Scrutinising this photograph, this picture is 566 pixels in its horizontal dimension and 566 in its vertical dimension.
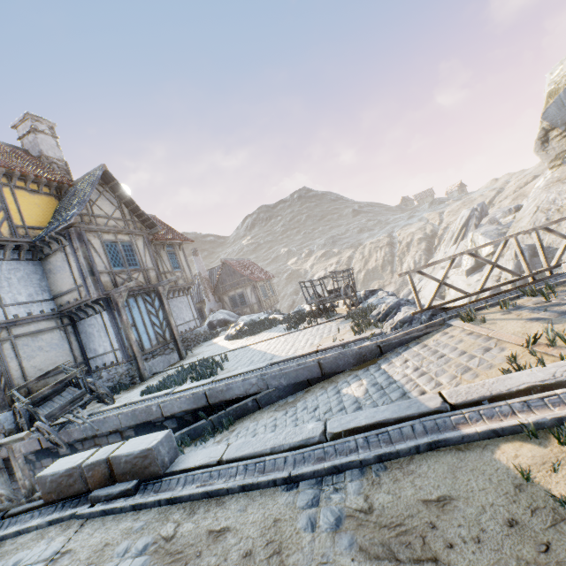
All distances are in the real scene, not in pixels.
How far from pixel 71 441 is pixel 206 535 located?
8.85 meters

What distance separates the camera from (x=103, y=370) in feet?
40.7

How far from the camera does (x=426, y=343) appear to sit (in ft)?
18.9

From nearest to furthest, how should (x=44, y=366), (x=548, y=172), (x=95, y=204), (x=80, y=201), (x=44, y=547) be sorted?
(x=44, y=547)
(x=44, y=366)
(x=80, y=201)
(x=95, y=204)
(x=548, y=172)

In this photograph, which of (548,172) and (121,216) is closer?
(121,216)

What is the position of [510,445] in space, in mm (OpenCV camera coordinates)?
(2035, 1450, 2529)

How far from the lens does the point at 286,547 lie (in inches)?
90.3

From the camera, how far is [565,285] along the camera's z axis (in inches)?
226

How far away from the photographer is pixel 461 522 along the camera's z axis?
2.03m

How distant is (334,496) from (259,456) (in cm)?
120

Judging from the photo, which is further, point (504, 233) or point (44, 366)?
point (504, 233)

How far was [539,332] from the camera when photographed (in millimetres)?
4176

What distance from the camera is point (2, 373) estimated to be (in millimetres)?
9898

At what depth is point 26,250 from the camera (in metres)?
11.9

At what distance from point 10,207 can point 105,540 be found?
13.4m

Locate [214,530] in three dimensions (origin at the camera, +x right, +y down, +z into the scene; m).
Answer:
(-0.66, 2.39, 2.73)

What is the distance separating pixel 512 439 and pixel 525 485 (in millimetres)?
527

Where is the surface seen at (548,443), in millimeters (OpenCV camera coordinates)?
(2267, 1369, 2414)

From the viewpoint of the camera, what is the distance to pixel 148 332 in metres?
13.6

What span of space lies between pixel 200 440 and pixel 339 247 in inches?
2834

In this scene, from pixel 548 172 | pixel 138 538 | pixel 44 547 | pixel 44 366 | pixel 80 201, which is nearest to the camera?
pixel 138 538

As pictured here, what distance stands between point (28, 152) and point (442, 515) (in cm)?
2127

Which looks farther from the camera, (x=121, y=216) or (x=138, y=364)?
(x=121, y=216)
